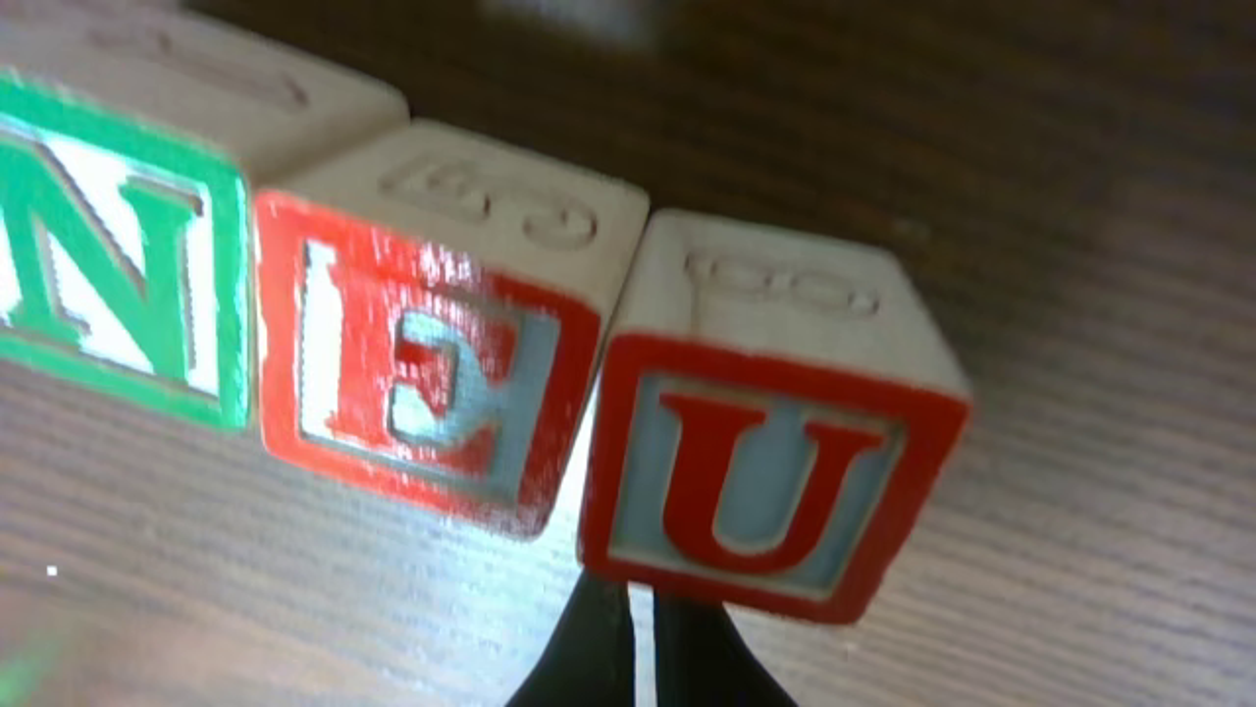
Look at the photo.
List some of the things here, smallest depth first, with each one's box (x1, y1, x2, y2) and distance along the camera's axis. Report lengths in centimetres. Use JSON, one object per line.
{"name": "wooden letter block", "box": [0, 0, 408, 428], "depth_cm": 4.9}
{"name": "wooden letter block", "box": [257, 122, 648, 536], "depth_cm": 5.2}
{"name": "wooden letter block", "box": [581, 212, 969, 623], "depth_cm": 5.3}

